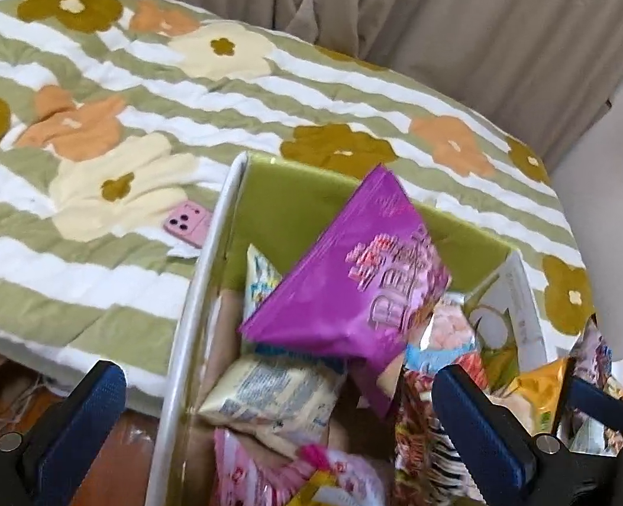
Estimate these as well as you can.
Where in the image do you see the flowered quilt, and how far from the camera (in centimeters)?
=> (139,96), 66.7 cm
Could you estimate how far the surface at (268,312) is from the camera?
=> 18.6 cm
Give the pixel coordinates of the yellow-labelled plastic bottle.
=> No yellow-labelled plastic bottle in view, so I can't say.
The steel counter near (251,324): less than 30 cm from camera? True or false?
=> There isn't a steel counter in this view.
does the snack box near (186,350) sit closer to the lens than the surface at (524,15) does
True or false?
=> True
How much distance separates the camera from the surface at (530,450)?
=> 6.5 cm
